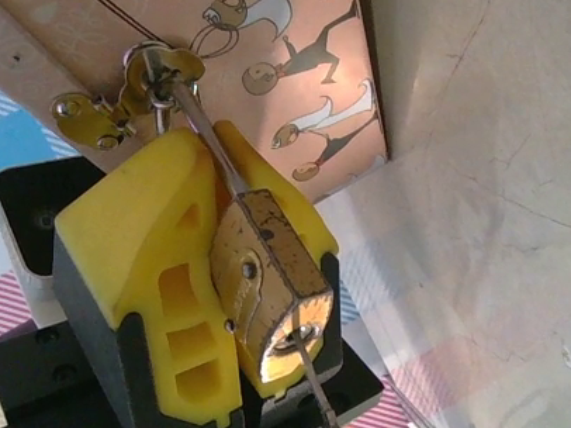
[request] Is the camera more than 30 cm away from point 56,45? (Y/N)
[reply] N
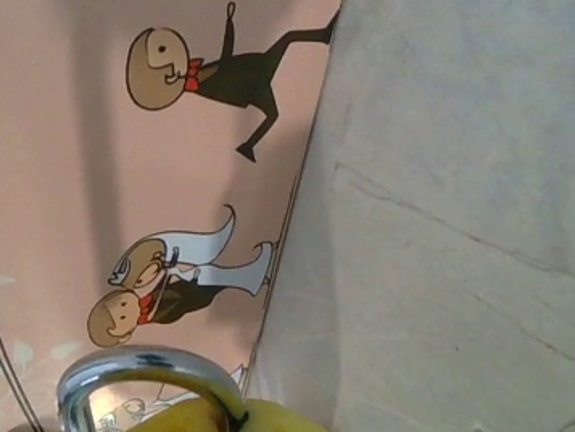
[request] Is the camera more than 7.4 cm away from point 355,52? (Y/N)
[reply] Y
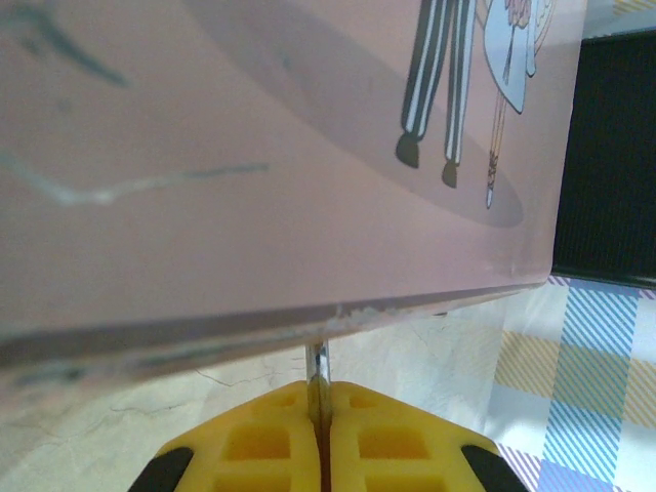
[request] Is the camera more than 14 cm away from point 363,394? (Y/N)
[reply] N
